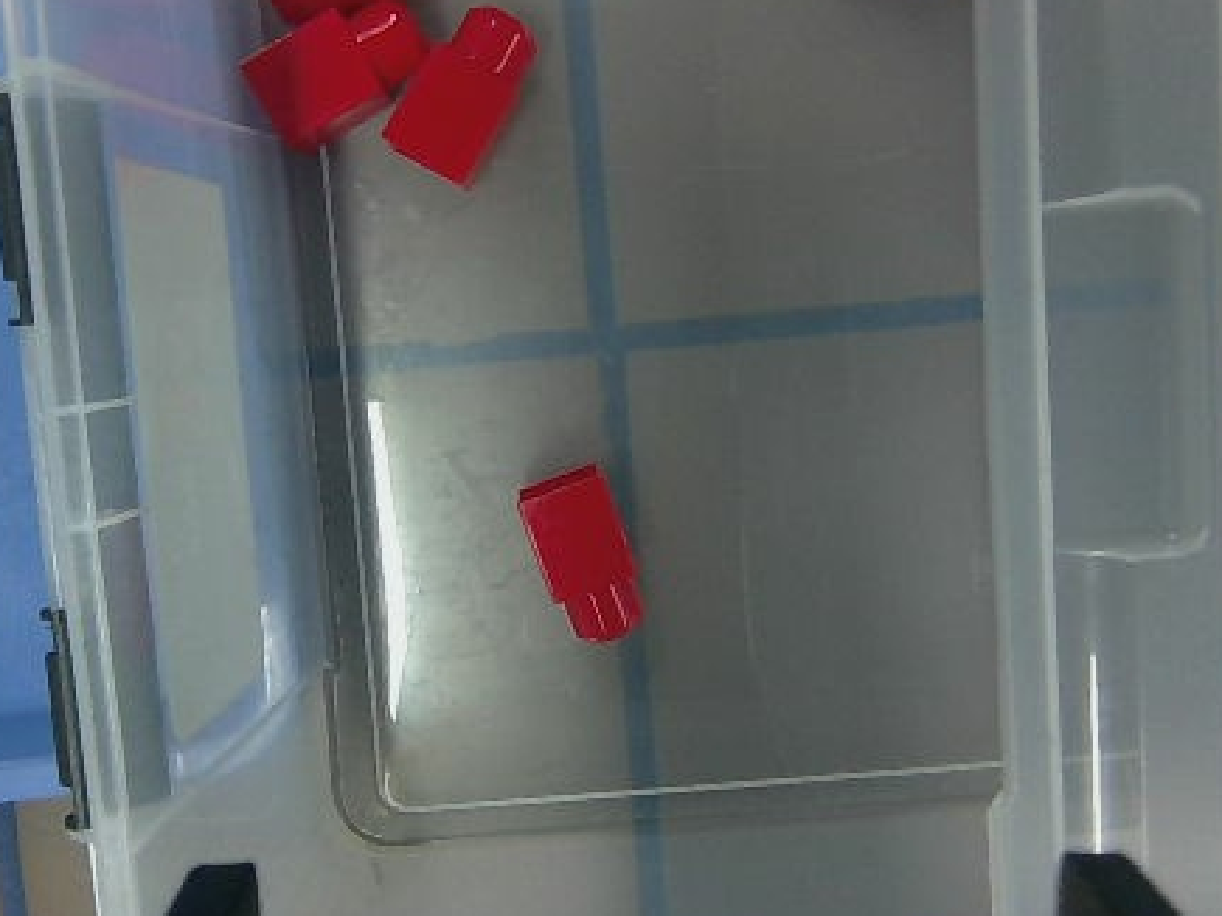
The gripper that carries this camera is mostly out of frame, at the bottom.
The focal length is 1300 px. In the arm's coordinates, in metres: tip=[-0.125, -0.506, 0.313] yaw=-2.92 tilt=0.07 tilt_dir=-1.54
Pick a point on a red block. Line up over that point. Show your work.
Red block: at (577, 538)
Going straight down, the gripper lands at: (583, 550)
Offset right in the picture ≈ -0.002 m
Offset up in the picture ≈ 0.004 m
Picture right, in the arm's axes = (cos(yaw), sin(yaw)) = (cos(-2.92), sin(-2.92)) = (-0.976, -0.220)
Picture up, in the arm's axes = (-sin(yaw), cos(yaw)) = (0.220, -0.976)
Move = offset right · picture right + offset up · picture up = -0.002 · (-0.976, -0.220) + 0.004 · (0.220, -0.976) = (0.003, -0.003) m
New position = tip + move = (-0.125, -0.506) + (0.003, -0.003) = (-0.122, -0.509) m
Distance to move = √(0.003² + (-0.003)²) = 0.004 m
Lined up before moving (within 0.02 m)? 0.004 < 0.02, so yes
